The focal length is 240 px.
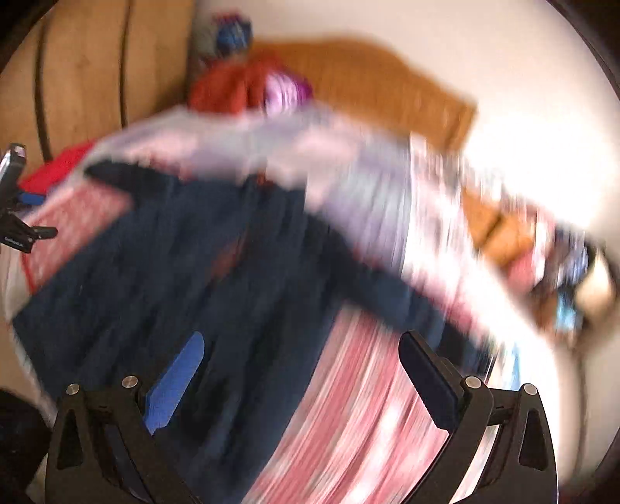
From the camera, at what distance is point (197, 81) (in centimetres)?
117.3

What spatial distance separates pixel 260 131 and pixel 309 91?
85.2 centimetres

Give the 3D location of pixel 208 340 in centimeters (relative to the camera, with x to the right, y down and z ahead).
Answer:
(-14.8, 12.1, 33.7)

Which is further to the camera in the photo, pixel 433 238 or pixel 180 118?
pixel 180 118

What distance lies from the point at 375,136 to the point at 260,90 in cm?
84.1

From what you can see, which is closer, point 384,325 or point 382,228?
point 384,325

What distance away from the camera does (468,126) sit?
49.31 inches

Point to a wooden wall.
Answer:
(98, 77)

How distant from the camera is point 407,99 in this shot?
1.34 m

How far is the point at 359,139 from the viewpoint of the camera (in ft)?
4.31

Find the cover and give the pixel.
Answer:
[367,408]

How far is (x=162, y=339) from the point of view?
0.31 m

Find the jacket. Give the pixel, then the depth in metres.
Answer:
(175, 279), 0.398 metres

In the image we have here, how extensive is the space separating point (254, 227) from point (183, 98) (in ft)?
8.31

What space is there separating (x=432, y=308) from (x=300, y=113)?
62.28 inches

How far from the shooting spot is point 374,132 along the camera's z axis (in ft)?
5.05

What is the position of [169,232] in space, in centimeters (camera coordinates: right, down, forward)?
(-30.5, -6.9, 48.1)

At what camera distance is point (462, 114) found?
1.22 m

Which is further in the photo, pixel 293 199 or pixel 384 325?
pixel 293 199

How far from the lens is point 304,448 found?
0.28m
